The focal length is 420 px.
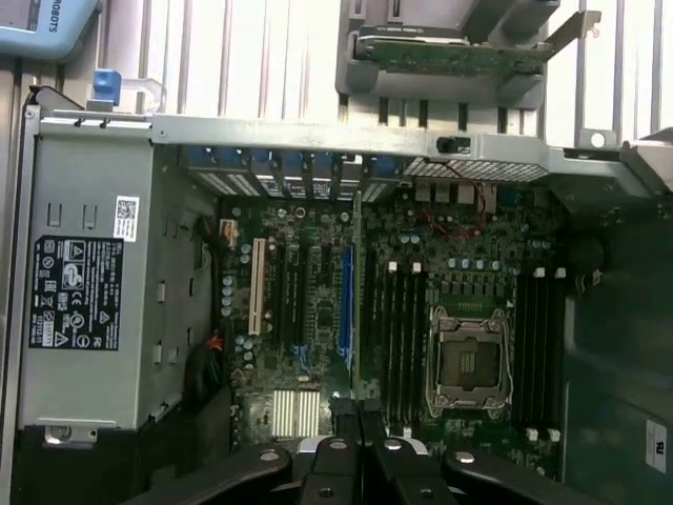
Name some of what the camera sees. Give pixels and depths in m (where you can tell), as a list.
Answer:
- ram (354, 304)
- CPU socket (466, 357): 0.383 m

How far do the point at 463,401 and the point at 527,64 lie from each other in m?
0.305

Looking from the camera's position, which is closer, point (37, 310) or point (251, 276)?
point (37, 310)

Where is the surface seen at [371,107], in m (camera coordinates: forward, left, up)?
(0.411, -0.036, 0.149)

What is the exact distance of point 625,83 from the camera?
0.420 metres

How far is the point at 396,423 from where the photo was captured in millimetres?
380

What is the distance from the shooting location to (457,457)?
92 mm

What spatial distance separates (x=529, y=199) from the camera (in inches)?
15.41

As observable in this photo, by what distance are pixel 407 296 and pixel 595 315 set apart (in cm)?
16.0

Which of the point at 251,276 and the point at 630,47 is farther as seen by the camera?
the point at 630,47

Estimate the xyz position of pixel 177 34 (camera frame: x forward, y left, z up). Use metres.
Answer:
(0.403, 0.156, 0.220)

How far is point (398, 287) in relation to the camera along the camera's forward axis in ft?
1.261

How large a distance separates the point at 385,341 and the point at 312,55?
11.31 inches

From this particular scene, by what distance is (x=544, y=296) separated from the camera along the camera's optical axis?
38.8 cm

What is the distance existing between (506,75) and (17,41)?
445 mm

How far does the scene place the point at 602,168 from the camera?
0.258 m

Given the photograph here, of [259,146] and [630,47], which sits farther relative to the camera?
[630,47]

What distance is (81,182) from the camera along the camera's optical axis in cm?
23.5
